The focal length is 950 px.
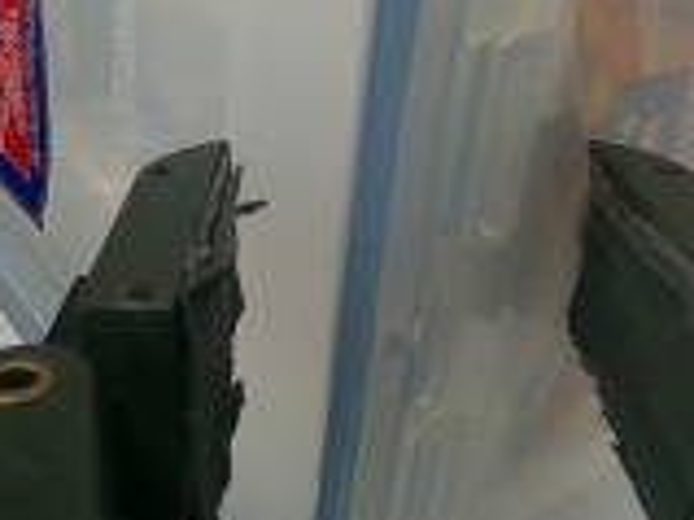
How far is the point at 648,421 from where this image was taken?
8.5 centimetres

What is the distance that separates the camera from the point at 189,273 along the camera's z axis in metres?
0.08

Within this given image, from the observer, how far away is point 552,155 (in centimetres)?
10.0

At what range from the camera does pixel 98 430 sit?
6.3cm

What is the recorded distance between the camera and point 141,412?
7.3 cm

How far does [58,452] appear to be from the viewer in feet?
0.20

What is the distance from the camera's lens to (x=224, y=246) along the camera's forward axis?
85 mm
